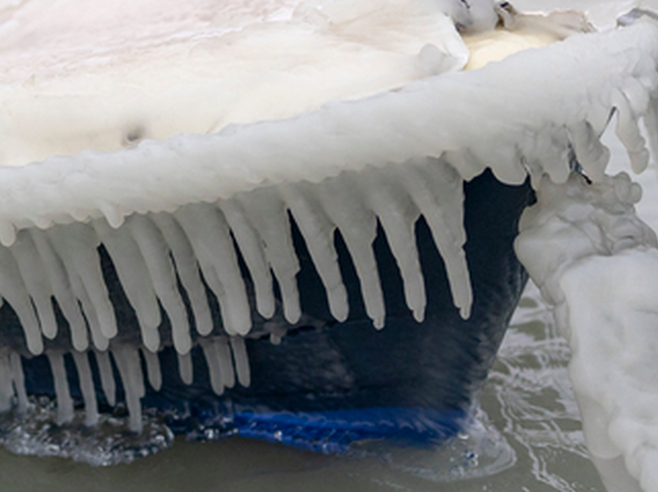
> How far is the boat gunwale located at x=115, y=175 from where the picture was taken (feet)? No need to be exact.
7 ft
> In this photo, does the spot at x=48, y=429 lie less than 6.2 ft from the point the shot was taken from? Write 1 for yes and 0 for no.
0
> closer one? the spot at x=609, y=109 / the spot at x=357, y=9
the spot at x=609, y=109
